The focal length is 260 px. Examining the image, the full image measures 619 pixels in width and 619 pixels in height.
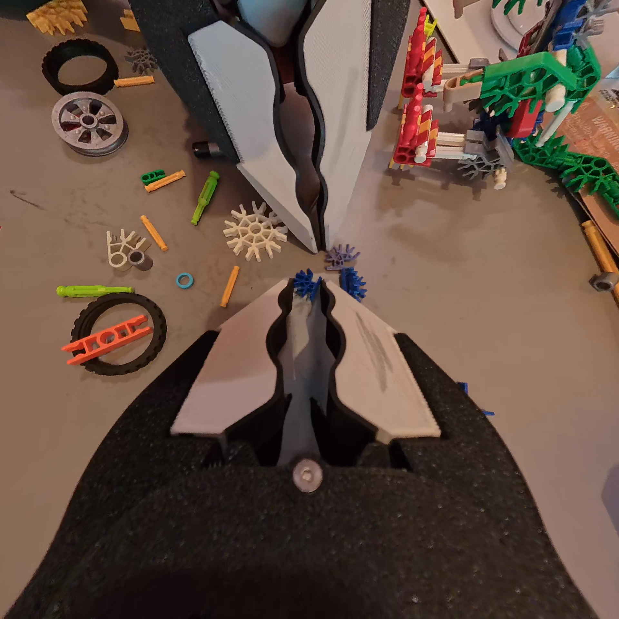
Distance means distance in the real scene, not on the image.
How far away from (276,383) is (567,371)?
0.184 m

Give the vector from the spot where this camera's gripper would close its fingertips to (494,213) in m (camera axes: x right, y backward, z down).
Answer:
(0.126, -0.026, -0.051)

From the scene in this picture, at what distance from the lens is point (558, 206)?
0.600 ft

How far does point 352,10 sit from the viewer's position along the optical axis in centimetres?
8.8

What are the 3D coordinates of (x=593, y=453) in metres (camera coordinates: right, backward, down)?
(0.160, -0.146, 0.081)

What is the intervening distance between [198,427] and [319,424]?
8.9 cm

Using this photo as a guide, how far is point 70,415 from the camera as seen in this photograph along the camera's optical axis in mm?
132

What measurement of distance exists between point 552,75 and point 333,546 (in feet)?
0.601

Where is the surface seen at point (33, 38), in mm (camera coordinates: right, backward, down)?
(-196, -184, -192)

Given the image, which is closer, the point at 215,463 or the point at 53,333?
the point at 215,463

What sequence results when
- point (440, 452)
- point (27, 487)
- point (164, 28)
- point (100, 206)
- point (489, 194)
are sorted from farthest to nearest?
point (489, 194) → point (100, 206) → point (27, 487) → point (164, 28) → point (440, 452)

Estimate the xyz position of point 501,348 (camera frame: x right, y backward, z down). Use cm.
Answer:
(11.6, -15.6, 2.3)

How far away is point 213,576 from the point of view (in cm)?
3.9

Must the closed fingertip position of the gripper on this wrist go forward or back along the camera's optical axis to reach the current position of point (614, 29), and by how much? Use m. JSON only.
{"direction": "forward", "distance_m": 0.069}

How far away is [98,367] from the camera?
132 mm

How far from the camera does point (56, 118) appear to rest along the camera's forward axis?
0.158 meters

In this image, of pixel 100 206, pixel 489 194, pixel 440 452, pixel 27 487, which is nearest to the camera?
pixel 440 452

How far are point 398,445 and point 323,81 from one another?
0.414ft

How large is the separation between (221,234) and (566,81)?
0.176 metres

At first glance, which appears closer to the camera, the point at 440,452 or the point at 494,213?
the point at 440,452

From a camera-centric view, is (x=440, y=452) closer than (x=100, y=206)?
Yes

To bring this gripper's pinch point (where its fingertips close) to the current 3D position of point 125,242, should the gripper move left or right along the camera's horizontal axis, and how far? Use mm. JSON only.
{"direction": "left", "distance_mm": 106}

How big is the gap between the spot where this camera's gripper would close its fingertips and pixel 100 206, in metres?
0.138

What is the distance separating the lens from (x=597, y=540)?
13.5cm

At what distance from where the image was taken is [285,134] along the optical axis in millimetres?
182

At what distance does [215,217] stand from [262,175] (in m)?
0.058

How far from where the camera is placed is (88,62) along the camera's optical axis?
183mm
